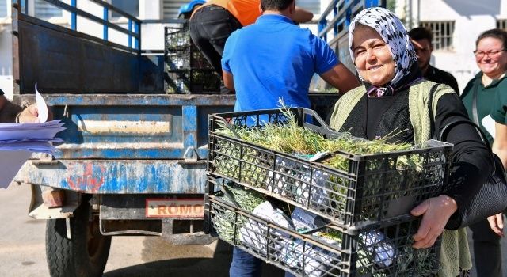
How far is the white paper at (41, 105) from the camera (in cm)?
200.8
